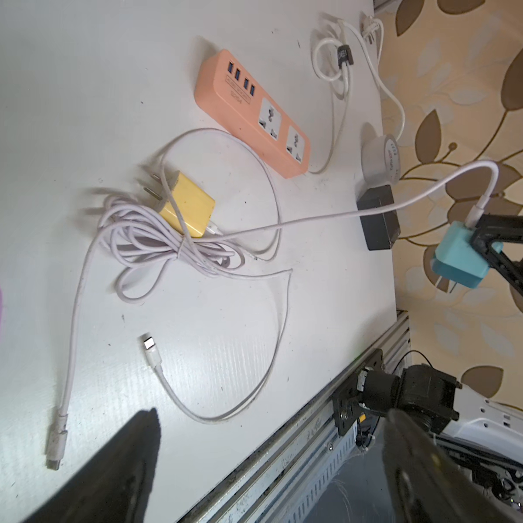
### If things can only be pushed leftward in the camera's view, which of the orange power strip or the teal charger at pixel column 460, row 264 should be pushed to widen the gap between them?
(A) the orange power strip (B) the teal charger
(A)

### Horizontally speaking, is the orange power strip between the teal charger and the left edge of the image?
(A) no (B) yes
(B)

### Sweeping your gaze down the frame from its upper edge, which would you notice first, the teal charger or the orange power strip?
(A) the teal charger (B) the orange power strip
(B)

